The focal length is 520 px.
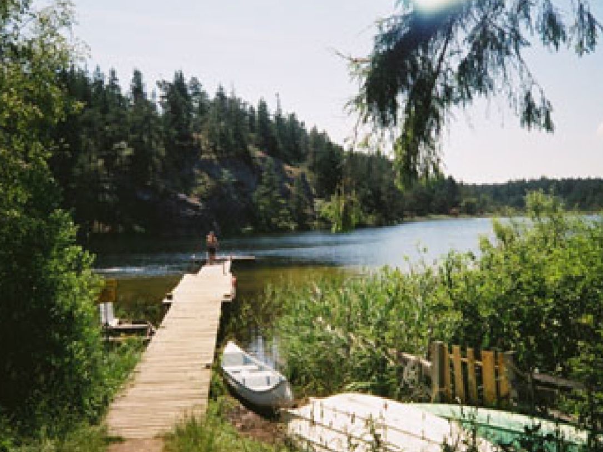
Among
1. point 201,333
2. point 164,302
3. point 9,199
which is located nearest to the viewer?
point 9,199

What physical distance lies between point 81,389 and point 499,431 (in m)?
5.97

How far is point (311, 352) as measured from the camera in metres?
11.8

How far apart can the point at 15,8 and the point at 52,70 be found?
1.00 metres

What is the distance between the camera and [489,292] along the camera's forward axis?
26.4 feet

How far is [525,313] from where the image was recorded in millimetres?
7628

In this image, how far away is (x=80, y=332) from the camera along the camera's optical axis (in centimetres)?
835

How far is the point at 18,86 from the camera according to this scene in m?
7.43

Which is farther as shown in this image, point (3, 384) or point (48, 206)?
point (48, 206)

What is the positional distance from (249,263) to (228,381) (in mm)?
26293

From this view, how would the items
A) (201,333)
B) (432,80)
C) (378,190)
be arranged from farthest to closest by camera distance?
(201,333) → (378,190) → (432,80)

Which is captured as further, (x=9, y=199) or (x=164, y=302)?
(x=164, y=302)

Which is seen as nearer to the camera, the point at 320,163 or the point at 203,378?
the point at 320,163

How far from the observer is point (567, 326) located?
23.8 ft

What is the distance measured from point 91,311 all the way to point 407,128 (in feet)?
19.9

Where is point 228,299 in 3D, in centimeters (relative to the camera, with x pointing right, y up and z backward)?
(-238, -241, -1710)

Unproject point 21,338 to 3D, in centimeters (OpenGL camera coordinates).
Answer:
(-395, -159, -749)

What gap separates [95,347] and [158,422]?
5.97 ft

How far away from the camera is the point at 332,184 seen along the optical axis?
6.23 metres

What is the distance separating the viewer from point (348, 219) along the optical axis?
607 centimetres

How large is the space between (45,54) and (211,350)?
22.8ft

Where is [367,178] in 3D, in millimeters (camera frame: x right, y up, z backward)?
(767, 547, -6052)

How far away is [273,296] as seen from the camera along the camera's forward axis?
24.9 m
